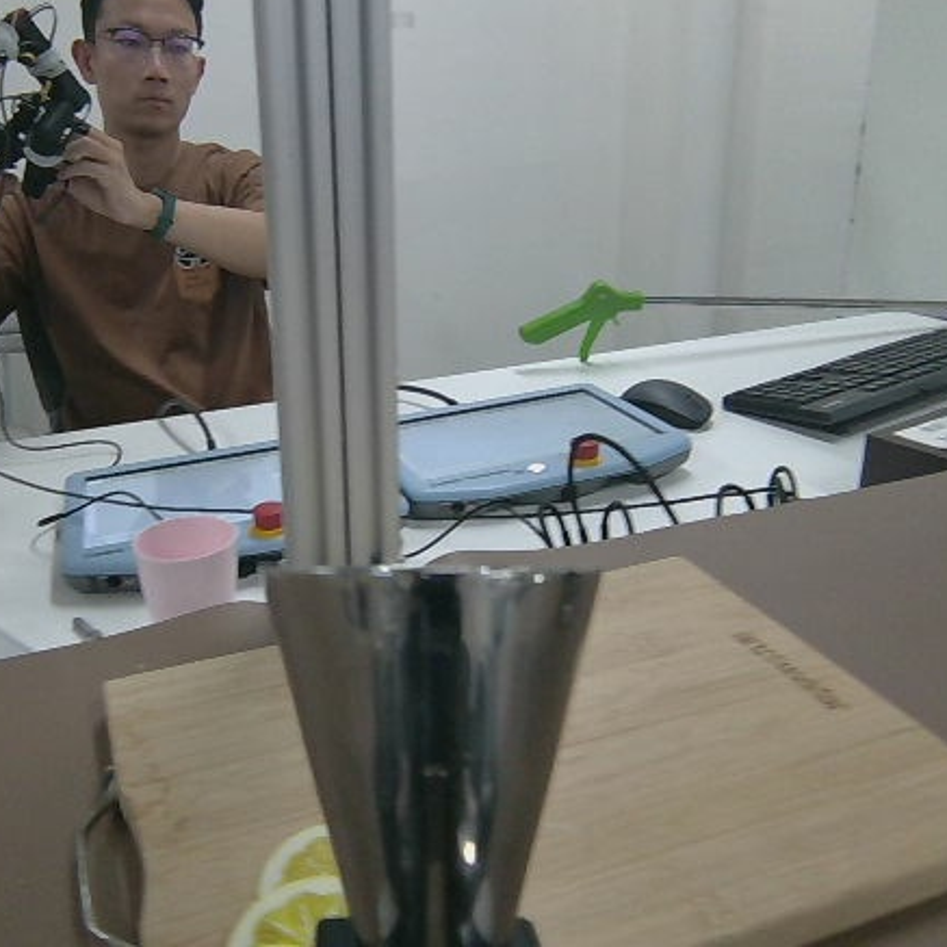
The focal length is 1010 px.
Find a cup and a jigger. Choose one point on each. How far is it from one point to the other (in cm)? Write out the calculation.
Cup: pixel (185, 555), depth ≈ 77.0 cm
Jigger: pixel (430, 675), depth ≈ 11.4 cm
Offset in the image plane ≈ 15.2 cm
Depth offset = 77.0 - 11.4 = 65.6 cm
Distance = √(offset in the image plane² + depth offset²) = √(15.2² + 65.6²) = 67.3 cm
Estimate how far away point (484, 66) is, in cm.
255.7
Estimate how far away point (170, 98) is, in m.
1.509
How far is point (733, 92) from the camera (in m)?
2.436
